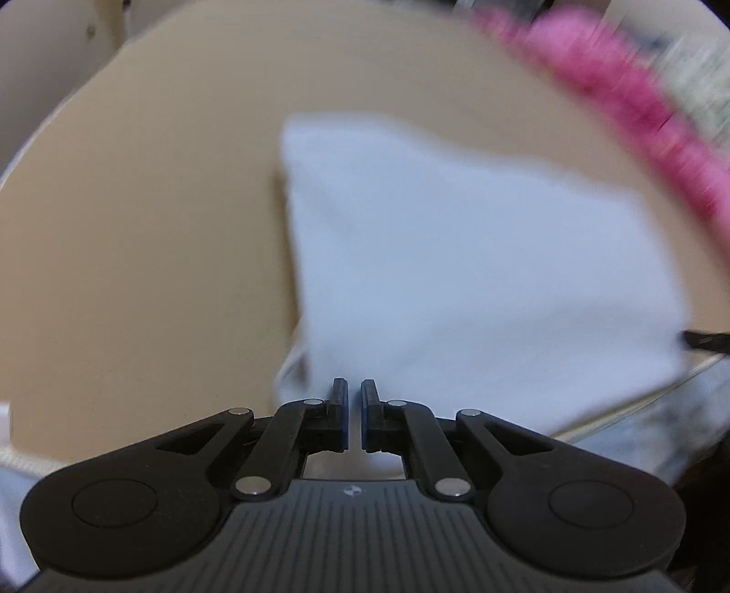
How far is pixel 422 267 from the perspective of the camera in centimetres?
20.6

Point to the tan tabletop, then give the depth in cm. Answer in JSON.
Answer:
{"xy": [136, 227], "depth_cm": 19.7}

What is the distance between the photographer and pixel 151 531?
1.70 inches

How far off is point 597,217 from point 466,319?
0.252 meters

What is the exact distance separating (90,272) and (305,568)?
0.221 metres

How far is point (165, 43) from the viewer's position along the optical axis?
16.24 inches

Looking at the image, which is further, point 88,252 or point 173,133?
point 173,133

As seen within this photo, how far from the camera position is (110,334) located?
0.157 meters

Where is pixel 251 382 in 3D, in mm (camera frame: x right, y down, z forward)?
(-53, 38, 164)

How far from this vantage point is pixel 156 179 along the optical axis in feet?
0.735

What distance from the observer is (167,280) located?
0.182 m

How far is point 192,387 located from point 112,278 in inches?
3.68

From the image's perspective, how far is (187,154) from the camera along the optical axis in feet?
0.807

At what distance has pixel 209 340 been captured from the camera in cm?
17.0

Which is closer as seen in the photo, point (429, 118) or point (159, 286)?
point (159, 286)

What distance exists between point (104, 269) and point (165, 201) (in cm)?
7.0

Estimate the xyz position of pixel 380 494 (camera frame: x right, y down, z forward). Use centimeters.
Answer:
(0.5, 3.9, 6.3)

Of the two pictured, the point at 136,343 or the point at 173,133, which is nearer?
the point at 136,343
